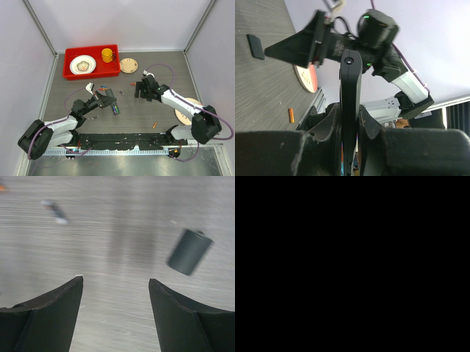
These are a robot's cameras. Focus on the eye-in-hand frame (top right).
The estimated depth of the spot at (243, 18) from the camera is 34 cm.
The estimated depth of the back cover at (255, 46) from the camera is 35 cm.
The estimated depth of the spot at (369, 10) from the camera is 25 cm.
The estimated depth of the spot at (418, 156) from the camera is 3 cm.
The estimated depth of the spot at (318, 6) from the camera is 66 cm.
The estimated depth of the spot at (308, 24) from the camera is 23 cm.
